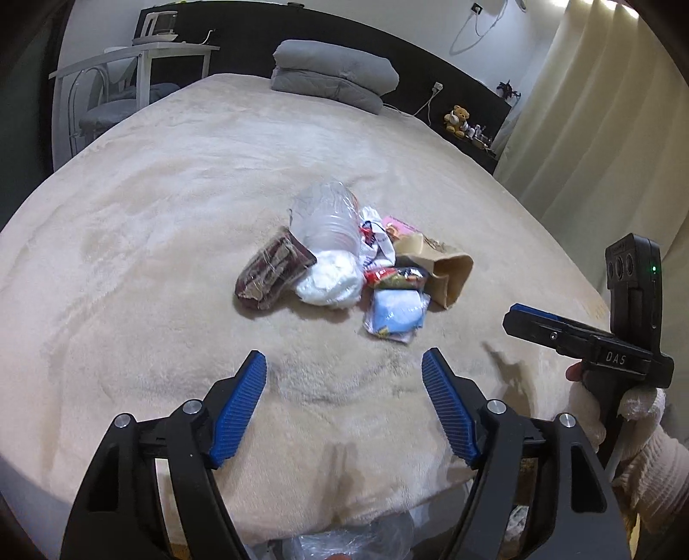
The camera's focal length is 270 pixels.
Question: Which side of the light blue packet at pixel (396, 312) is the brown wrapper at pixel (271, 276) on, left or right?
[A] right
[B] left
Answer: B

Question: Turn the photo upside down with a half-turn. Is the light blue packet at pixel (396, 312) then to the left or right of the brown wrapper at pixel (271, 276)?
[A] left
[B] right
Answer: A

